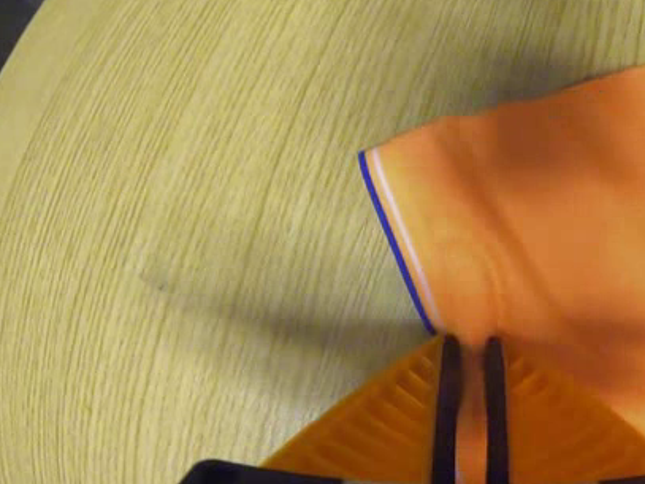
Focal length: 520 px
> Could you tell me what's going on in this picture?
A gripper with two orange, ribbed fingers and black tips reaches in from the bottom of the view, at a piece of orange fabric. The fabric has a striped edge and lies on a pale surface with a wood grain and a curved rim.
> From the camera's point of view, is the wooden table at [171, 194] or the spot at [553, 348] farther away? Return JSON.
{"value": "wooden table at [171, 194]"}
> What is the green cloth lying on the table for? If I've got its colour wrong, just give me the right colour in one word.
Orange
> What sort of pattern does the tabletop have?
Fine, streaky wood grain
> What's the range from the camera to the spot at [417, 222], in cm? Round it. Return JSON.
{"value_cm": 15}
